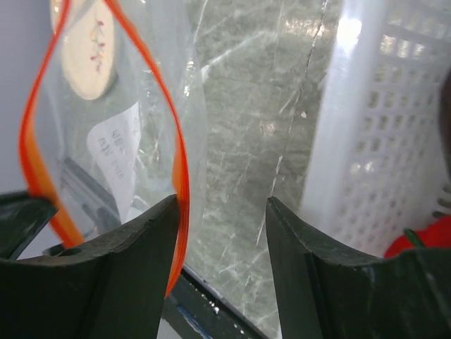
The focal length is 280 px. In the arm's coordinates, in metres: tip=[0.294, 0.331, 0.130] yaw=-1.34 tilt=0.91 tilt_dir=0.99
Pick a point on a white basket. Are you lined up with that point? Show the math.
White basket: at (376, 181)
Spot straight below the gripper: (317, 162)
Gap right in the picture ≈ 0.061 m
Gap up in the picture ≈ 0.011 m, after correcting for the viewing angle (in raw pixels, the point is below the landing spot)
Picture right, in the arm's axes = (cos(yaw), sin(yaw)) = (cos(-1.34), sin(-1.34)) = (0.229, -0.973)
Picture up, in the arm's axes = (-sin(yaw), cos(yaw)) = (0.973, 0.229)
Move = gap right × picture right + gap up × picture up = 0.061 × (0.229, -0.973) + 0.011 × (0.973, 0.229) = (0.025, -0.057) m
Target = tip + move = (0.294, 0.331) + (0.025, -0.057) = (0.319, 0.274) m
Distance to move = √(0.025² + (-0.057)²) = 0.062 m
Lined up (within 0.02 m)? 0.062 ≥ 0.02, so no
